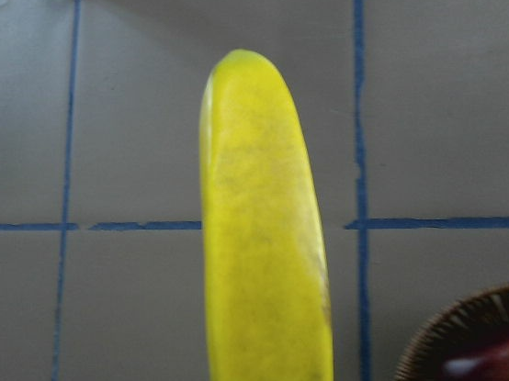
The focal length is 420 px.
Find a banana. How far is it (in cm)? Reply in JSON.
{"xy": [267, 298], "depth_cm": 11.1}
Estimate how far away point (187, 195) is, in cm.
50.5
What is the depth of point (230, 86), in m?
0.13
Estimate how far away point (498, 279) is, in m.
0.36
